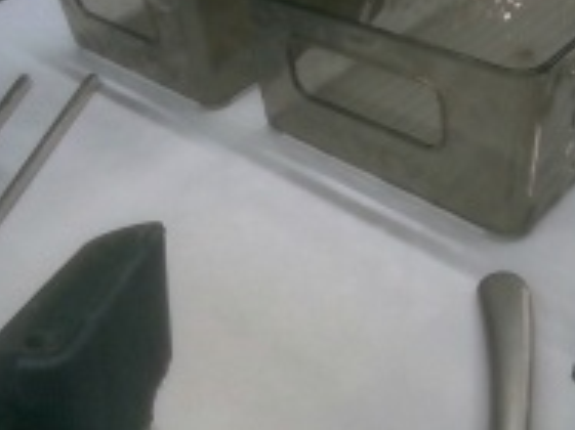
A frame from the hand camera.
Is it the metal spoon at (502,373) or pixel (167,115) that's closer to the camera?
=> the metal spoon at (502,373)
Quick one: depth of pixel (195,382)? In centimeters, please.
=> 23.7 cm
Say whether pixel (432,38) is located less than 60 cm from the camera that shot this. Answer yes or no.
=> yes
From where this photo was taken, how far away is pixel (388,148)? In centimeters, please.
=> 28.4 cm
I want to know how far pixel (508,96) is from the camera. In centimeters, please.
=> 22.0 cm
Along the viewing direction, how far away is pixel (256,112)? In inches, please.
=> 14.2 in
